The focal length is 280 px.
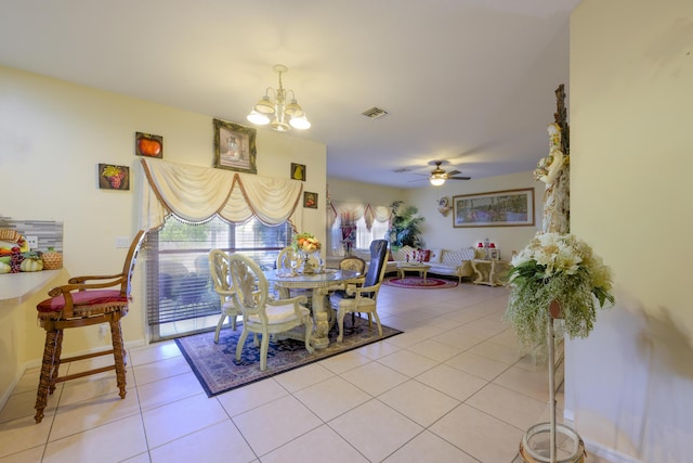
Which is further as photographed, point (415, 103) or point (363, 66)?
point (415, 103)

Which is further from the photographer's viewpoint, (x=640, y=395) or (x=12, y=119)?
(x=12, y=119)

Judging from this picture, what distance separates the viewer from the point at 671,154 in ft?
4.17

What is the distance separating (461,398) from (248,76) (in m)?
3.24

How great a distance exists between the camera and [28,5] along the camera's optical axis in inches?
68.1

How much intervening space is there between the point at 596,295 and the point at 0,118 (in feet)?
14.5

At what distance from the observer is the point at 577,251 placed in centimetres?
113

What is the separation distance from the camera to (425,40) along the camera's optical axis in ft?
6.74

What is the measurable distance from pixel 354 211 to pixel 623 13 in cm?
646

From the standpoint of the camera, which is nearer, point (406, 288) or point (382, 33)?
point (382, 33)

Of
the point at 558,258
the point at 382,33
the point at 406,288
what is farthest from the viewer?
the point at 406,288

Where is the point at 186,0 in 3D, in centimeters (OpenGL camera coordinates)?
(-98, 141, -168)

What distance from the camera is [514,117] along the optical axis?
11.3 feet

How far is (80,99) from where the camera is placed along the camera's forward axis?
2.71m

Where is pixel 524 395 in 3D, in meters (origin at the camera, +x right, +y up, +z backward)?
(1.37, -1.26, -2.12)

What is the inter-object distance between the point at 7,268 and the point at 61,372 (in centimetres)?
100

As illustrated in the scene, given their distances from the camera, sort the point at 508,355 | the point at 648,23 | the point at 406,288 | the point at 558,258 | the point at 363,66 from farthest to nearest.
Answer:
the point at 406,288 → the point at 508,355 → the point at 363,66 → the point at 648,23 → the point at 558,258

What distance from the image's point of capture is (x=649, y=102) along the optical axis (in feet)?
4.42

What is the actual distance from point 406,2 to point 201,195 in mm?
2807

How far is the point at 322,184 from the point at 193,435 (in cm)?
347

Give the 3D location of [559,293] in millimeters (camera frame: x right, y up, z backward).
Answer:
(837, -243, -1082)

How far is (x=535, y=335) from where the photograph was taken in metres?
1.22

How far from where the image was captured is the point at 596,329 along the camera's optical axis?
4.99 feet
